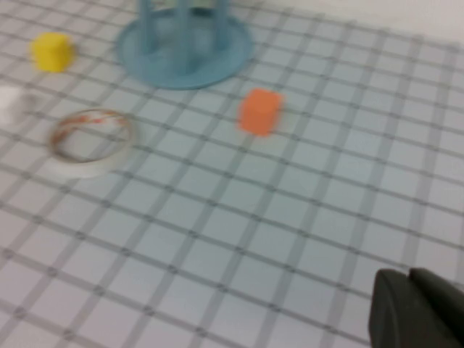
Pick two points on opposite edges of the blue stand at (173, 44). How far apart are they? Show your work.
Physical size ≈ 18.5 cm
Edges: (116, 44), (251, 44)
Size in the image = 251 − 116 = 135 px
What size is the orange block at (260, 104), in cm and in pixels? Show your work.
Physical size ≈ 5.0 cm
Edges: (252, 132), (265, 89)
Size in the image = √((265 − 252)² + (132 − 89)²) = 45 px
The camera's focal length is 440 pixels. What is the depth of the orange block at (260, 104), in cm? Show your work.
Depth = focal length × physical size ÷ size in the image = 440 × 5.0 ÷ 45 = 48.9 cm
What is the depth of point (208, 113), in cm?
52.2
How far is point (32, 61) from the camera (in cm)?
58.3
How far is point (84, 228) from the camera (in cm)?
41.4
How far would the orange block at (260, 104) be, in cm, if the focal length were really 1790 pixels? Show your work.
Depth = focal length × physical size ÷ size in the image = 1790 × 5.0 ÷ 45 = 198.9 cm
